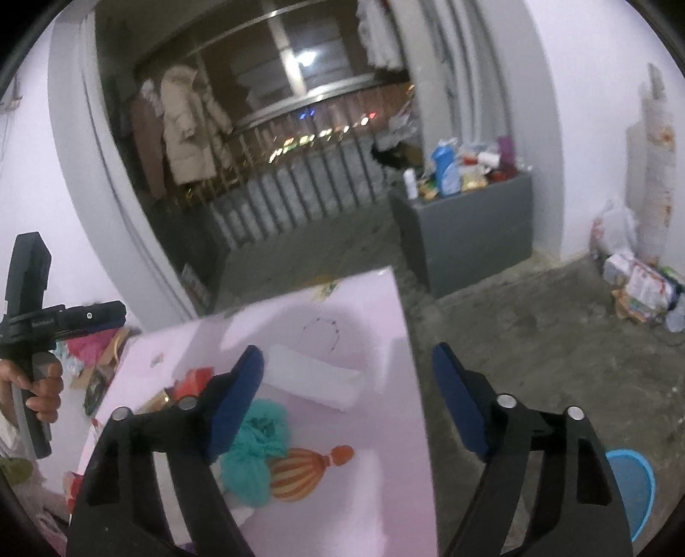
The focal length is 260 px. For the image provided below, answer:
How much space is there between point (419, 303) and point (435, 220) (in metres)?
0.350

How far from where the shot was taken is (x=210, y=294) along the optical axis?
1723mm

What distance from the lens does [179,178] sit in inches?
55.51

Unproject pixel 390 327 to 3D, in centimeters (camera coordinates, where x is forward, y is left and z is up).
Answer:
(34.3, -5.2, -5.7)

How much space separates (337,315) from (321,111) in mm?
2057

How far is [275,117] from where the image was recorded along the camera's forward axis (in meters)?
1.819

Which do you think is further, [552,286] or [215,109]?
[215,109]

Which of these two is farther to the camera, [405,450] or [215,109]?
[215,109]

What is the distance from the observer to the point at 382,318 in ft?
1.183

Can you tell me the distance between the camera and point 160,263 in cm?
116.4

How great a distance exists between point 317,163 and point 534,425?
2.308 metres

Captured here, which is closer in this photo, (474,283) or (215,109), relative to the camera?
(474,283)

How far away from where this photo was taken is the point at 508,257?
1004 mm

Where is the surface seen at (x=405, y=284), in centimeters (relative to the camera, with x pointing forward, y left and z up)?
(117.5, -24.8, -0.1)

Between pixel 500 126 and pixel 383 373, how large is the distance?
1.325 metres

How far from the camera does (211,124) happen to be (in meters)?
1.515

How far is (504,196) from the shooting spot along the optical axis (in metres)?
0.850
